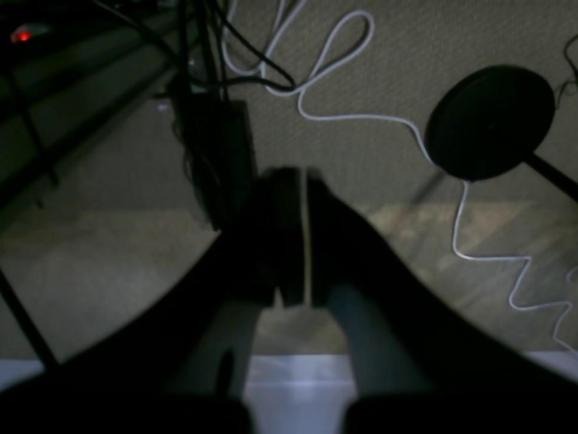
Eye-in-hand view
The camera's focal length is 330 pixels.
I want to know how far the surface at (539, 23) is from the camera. 47.4cm.
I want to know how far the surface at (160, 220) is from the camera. 71.0cm.
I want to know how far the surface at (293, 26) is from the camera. 47.8cm.
